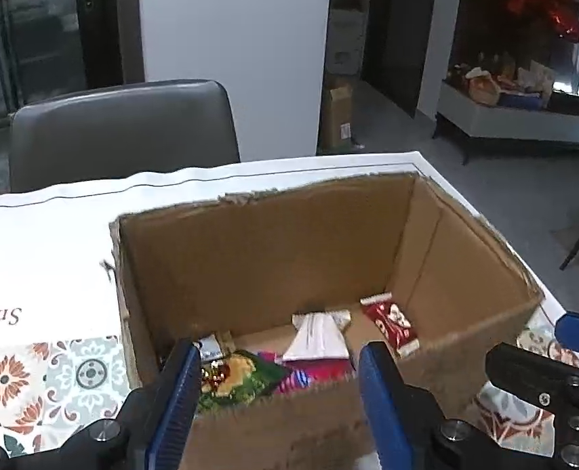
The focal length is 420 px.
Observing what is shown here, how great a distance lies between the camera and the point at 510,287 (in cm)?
24.1

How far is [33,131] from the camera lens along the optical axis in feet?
1.793

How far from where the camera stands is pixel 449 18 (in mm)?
2140

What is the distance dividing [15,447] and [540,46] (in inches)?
115.47

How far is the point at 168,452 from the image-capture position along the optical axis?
0.265 ft

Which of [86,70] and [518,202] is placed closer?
[86,70]

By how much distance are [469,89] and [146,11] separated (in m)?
1.727

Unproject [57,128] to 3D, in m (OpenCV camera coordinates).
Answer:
(-0.357, -0.167, 0.558)

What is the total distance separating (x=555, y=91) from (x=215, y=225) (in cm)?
299.2

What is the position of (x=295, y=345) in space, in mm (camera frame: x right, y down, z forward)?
(5, 86, 319)

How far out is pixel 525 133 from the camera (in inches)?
85.61

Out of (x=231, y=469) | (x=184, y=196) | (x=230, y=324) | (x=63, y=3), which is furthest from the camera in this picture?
(x=63, y=3)

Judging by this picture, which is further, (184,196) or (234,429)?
(184,196)

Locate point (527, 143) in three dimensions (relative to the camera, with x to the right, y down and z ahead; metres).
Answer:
(1.496, -0.586, 2.278)

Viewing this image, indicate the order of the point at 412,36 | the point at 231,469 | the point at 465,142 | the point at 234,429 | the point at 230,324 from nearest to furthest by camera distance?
the point at 234,429 → the point at 231,469 → the point at 230,324 → the point at 465,142 → the point at 412,36

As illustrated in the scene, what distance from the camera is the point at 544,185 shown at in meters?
2.147

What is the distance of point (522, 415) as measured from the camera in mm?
304

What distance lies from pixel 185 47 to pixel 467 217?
1.142 metres

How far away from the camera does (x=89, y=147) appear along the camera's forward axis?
0.577 metres

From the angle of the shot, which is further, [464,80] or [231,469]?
[464,80]

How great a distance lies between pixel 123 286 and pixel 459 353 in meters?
0.180

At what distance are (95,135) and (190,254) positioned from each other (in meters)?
0.411

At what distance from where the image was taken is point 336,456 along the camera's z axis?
246mm
